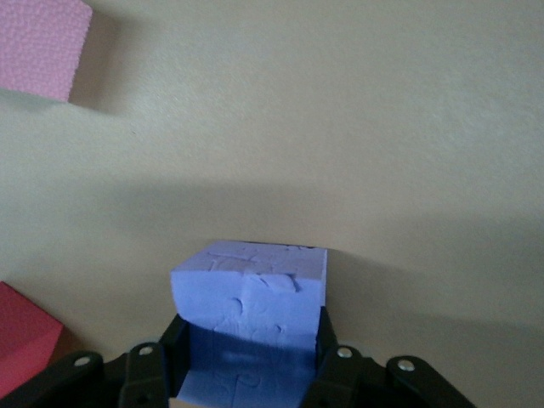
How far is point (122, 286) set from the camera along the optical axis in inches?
8.63

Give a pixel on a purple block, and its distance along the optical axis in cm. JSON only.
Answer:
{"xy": [247, 320], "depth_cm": 12.9}

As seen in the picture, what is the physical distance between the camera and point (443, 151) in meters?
0.17

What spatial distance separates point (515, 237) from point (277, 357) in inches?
5.24

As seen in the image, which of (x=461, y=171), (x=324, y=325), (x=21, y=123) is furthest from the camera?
(x=21, y=123)

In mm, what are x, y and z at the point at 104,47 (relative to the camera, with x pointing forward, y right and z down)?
(199, -104, -98)

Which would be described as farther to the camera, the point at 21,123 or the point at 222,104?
the point at 21,123

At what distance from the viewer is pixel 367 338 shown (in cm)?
18.7

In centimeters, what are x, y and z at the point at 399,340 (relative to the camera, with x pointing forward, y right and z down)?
(18.4, 7.0, 7.5)

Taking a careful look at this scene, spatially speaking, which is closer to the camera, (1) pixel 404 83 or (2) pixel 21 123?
(1) pixel 404 83

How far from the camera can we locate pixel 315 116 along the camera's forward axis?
178mm

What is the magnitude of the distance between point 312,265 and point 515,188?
0.11 meters

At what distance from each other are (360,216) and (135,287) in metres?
0.15

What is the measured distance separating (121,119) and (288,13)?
0.12m

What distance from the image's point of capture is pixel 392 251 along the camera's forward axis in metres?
0.18

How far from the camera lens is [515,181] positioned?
0.530 ft

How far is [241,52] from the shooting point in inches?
7.17

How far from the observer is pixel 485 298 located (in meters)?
0.17
